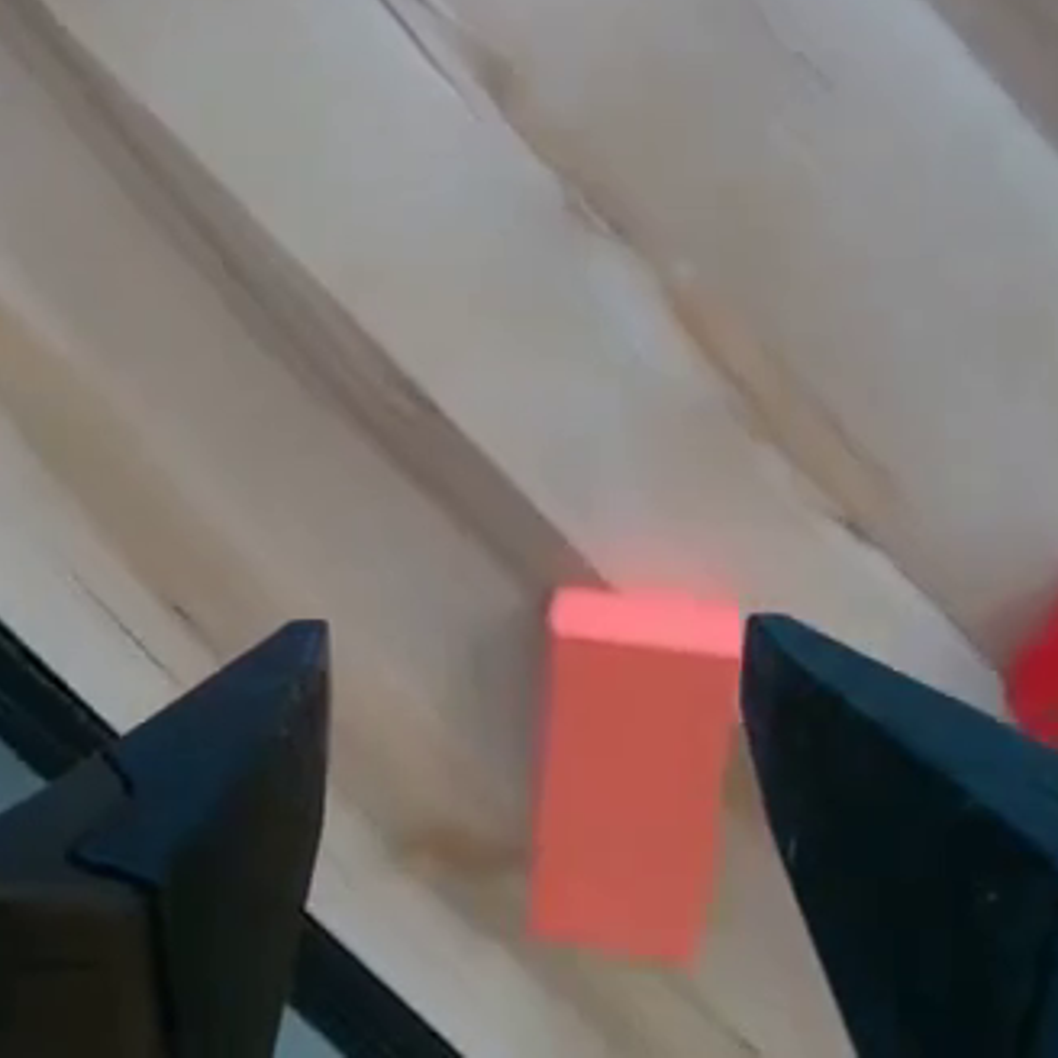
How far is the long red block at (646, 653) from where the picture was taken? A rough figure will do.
16 centimetres

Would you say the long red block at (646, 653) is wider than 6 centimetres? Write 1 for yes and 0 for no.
0

